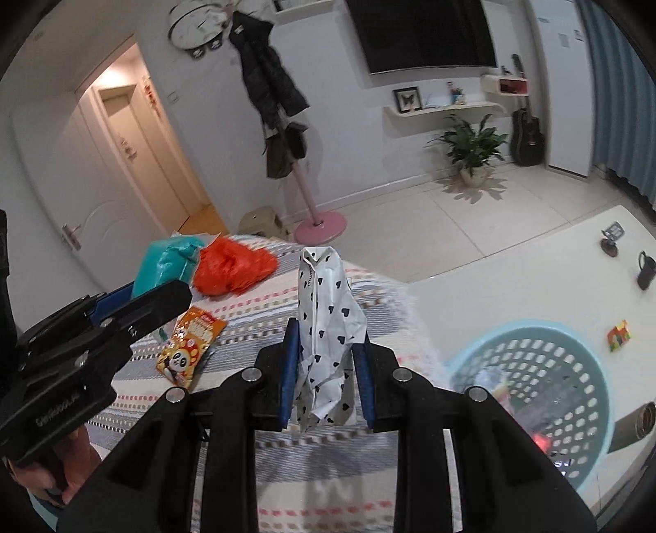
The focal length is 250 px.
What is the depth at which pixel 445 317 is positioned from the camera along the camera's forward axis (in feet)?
1.834

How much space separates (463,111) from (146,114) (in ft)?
11.093

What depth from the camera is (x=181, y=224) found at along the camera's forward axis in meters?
2.843

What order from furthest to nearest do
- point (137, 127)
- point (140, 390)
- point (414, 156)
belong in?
1. point (137, 127)
2. point (414, 156)
3. point (140, 390)

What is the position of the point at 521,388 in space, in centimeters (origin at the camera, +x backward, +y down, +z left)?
(-30.1, 21.0, -33.3)

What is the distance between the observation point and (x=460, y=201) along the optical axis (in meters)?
1.507

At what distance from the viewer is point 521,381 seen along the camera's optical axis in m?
0.294

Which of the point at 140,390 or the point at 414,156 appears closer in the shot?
the point at 140,390

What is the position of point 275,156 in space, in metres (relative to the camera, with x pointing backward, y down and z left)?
(-1.278, -0.606, 0.288)

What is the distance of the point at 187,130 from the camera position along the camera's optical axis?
4.427 ft

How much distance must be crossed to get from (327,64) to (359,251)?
1.217m

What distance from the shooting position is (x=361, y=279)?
0.924 ft

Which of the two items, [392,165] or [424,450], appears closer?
[424,450]

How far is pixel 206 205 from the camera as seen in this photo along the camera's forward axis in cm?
308.0

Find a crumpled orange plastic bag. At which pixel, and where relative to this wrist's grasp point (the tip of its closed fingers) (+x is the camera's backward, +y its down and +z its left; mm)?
(234, 271), offset (-180, -31, 121)

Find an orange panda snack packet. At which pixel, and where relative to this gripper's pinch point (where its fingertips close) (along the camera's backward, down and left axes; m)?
(191, 345), offset (-0.149, 0.064, 0.175)

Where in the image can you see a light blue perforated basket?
[541,394]

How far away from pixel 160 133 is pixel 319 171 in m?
2.343

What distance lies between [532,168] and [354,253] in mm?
1812

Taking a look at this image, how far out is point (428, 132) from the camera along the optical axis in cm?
154.5

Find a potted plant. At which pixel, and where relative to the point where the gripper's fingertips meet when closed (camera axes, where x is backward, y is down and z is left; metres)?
(472, 156), offset (-1.229, -0.765, -0.953)

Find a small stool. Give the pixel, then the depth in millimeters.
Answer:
(260, 219), 1565 millimeters
